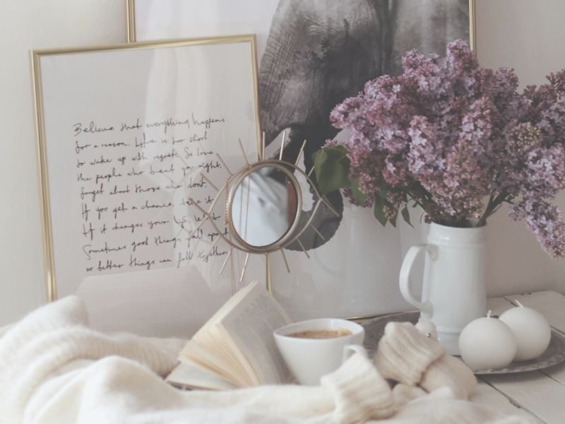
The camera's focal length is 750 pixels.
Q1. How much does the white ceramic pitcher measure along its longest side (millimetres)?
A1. about 172mm

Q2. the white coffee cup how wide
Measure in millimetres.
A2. about 97mm

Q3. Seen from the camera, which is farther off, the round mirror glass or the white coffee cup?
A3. the round mirror glass

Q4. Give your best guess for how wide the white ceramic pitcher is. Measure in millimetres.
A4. about 118mm

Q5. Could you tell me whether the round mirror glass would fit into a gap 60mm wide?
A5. no

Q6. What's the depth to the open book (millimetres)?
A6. about 863mm

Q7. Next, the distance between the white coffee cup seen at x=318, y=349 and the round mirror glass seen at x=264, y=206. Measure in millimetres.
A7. about 273mm

